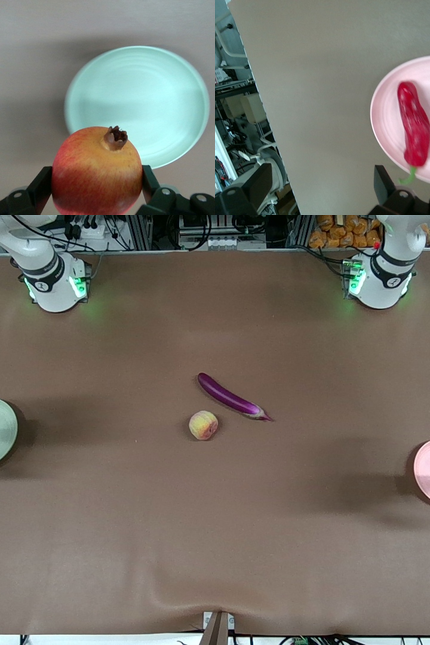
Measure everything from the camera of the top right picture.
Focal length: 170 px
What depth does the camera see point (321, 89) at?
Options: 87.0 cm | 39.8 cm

39.8 cm

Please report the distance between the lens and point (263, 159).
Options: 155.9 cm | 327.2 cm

155.9 cm

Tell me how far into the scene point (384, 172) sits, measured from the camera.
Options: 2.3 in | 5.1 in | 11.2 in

5.1 in

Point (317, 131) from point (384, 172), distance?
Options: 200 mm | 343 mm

343 mm

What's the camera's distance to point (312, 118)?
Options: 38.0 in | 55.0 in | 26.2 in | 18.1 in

18.1 in

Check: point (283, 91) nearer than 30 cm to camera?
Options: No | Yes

No

